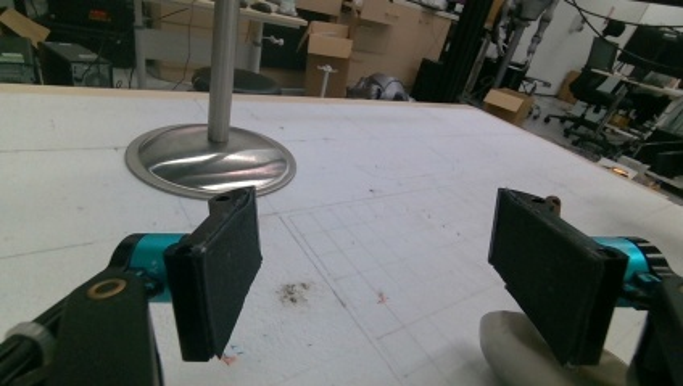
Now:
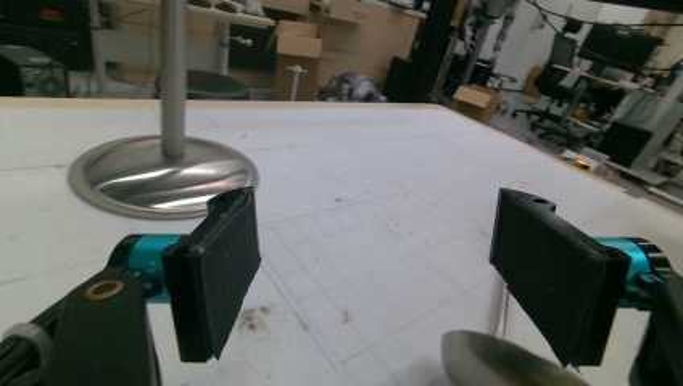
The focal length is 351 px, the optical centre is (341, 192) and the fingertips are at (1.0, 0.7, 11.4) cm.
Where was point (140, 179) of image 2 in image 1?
[188, 162]
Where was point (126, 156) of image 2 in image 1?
[175, 141]
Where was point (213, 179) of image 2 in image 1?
[254, 165]
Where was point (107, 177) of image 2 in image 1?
[158, 159]
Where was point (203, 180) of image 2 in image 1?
[246, 166]
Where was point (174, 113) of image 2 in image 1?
[222, 102]
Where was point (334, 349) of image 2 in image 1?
[370, 326]
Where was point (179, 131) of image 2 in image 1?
[225, 119]
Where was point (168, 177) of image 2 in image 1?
[214, 162]
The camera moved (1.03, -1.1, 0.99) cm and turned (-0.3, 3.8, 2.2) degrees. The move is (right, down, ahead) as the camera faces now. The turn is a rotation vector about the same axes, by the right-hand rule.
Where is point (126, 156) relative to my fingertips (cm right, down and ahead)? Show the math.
Same point in image 1: (175, 141)
Lens distortion: small, but the parallax is too slight for a reliable depth
Depth ≈ 29.6 cm
Right of the camera ≈ -18.3 cm
Down from the camera ≈ -3.1 cm
Offset = (right, down, depth) − fingertips = (-18.3, -3.1, 29.6) − (1.0, 0.7, 11.4) = (-19.3, -3.8, 18.2) cm
Is that point where the fingertips would close? no
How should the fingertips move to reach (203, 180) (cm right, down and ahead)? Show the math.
Same point in image 1: (246, 166)
Lens distortion: small
Without the rotation = (246, 166) rotated by (0.3, -3.8, -2.2) degrees = (219, 168)
Parallax in x = 219 − 203 = 16 px
Pixels from centre = 219 − 341 = -122 px
Depth = (focal length × move right − pixels from centre × move ahead) ÷ parallax = (351 × 1.03 − (-122) × 0.99) ÷ 16 = (361.53 − (-120.78)) ÷ 16 = 482.31 ÷ 16 = 30.1 cm
Right of the camera = (x − centre x) × depth ÷ focal length = (203 − 341) × 30.1 ÷ 351 = -11.8 cm
Down from the camera = (y − centre y) × depth ÷ focal length = (180 − 192) × 30.1 ÷ 351 = -1.0 cm
Offset = (right, down, depth) − fingertips = (-11.8, -1.0, 30.1) − (1.0, 0.7, 11.4) = (-12.8, -1.7, 18.7) cm
Is that point where the fingertips would close? no
